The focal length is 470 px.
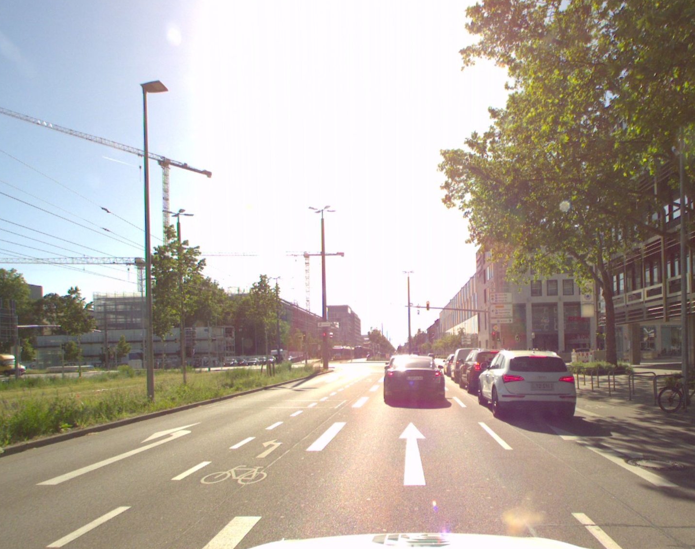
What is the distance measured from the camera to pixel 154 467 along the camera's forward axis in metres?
6.30

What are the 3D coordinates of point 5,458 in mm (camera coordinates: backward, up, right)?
(-7134, -2681, -4945)

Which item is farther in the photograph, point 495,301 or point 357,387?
point 495,301

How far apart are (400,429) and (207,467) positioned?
12.9ft

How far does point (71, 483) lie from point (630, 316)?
3393cm

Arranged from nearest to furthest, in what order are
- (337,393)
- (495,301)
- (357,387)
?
(337,393) < (357,387) < (495,301)

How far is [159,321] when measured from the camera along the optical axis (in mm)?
38863

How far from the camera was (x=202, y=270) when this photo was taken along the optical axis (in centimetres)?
1848

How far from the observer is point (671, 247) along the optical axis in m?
27.8

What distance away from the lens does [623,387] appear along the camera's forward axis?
668 inches

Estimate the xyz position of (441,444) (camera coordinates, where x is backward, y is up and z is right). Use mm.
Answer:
(-7246, -2743, 1557)

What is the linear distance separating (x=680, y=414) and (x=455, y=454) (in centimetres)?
769

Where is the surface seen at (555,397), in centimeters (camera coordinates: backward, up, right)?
(-976, -268, 467)

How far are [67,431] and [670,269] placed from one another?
33.0 metres

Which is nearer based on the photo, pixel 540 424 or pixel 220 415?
pixel 540 424

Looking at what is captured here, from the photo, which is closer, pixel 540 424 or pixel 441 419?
pixel 540 424

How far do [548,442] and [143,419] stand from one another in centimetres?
884

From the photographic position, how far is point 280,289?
28.2 meters

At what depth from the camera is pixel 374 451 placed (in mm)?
6928

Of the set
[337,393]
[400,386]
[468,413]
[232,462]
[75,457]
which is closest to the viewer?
[232,462]

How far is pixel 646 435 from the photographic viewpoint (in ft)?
25.6

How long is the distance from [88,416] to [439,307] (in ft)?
113

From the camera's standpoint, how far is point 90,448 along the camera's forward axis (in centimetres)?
768
